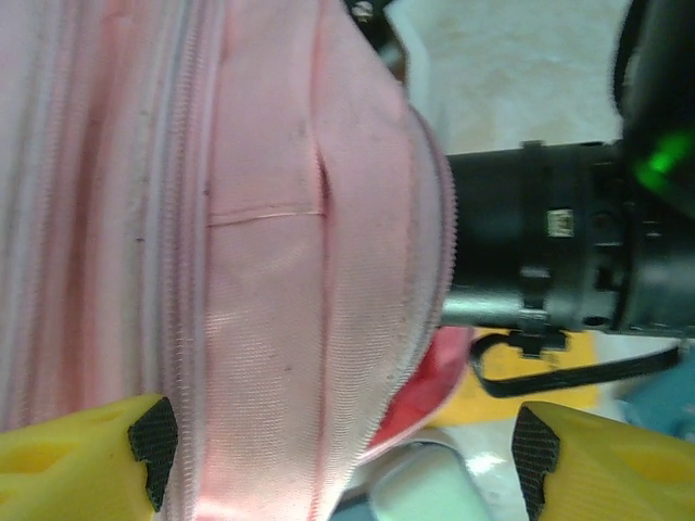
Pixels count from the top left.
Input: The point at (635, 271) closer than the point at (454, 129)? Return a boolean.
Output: True
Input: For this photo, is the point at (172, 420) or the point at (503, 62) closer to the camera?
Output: The point at (172, 420), by the look of it.
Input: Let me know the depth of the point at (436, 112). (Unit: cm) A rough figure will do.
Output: The point at (436, 112) sits about 40 centimetres away.
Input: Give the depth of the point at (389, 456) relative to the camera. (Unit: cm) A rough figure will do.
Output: Its depth is about 35 centimetres.
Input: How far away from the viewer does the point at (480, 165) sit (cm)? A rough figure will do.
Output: Roughly 12 centimetres from the viewpoint.
